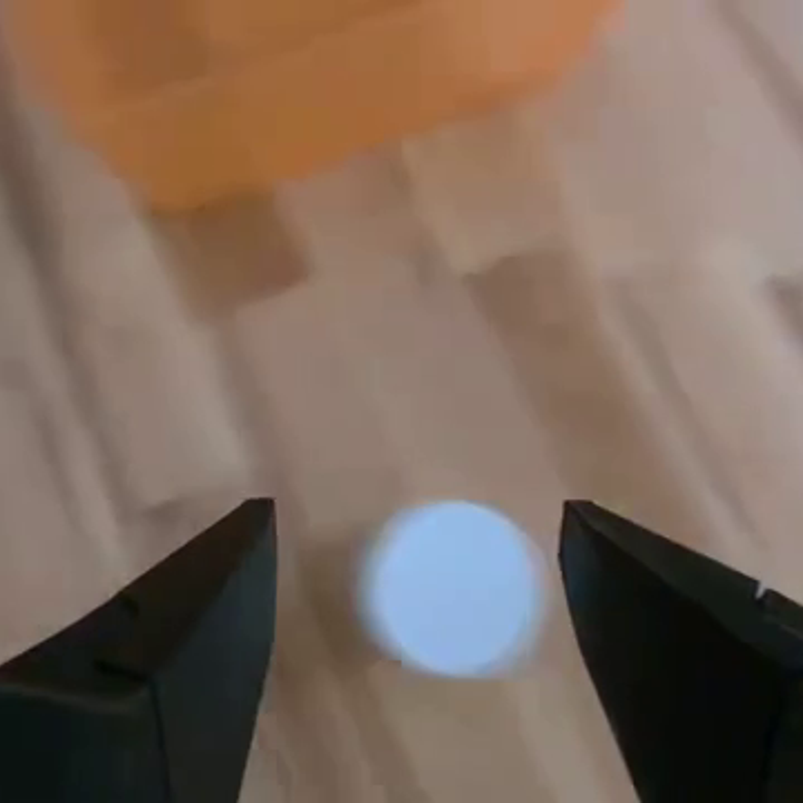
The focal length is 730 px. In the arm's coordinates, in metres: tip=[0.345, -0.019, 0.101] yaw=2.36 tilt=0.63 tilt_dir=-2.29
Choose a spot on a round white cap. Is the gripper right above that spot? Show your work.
Round white cap: at (453, 585)
Where the gripper would land: (417, 550)
Error right in the picture ≈ 0.008 m
Error up in the picture ≈ -0.008 m
Picture right, in the arm's axes = (cos(yaw), sin(yaw)) = (cos(2.36), sin(2.36)) = (-0.710, 0.704)
Picture up, in the arm's axes = (-sin(yaw), cos(yaw)) = (-0.704, -0.710)
Move = error right × picture right + error up × picture up = 0.008 × (-0.710, 0.704) + (-0.008) × (-0.704, -0.710) = (0.000, 0.011) m
Goal = tip + move = (0.345, -0.019) + (0.000, 0.011) = (0.345, -0.008) m
Distance to move = √(0.000² + 0.011²) = 0.011 m
Lined up (within 0.02 m)? 0.011 < 0.02, so yes
